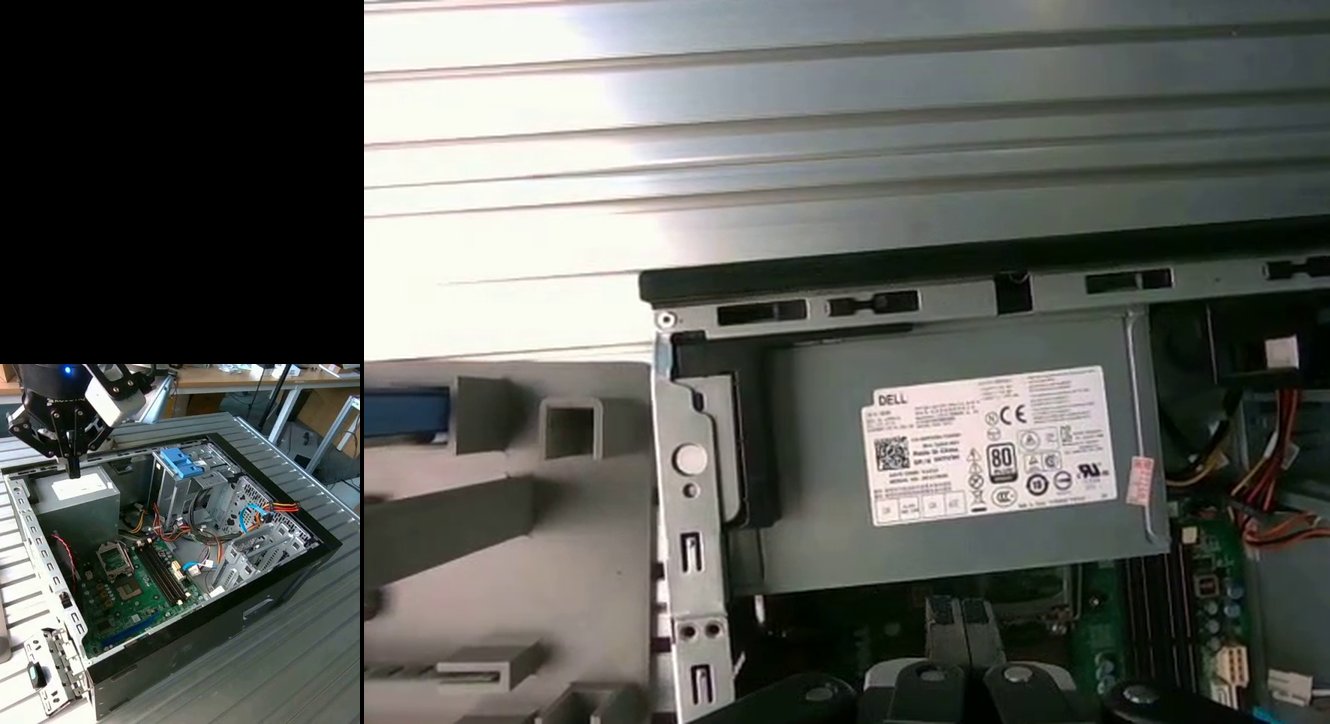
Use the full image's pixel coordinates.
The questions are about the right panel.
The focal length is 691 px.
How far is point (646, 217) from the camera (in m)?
0.374
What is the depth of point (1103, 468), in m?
0.218
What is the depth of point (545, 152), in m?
0.374
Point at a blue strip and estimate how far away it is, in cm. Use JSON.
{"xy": [396, 413], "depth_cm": 29.6}
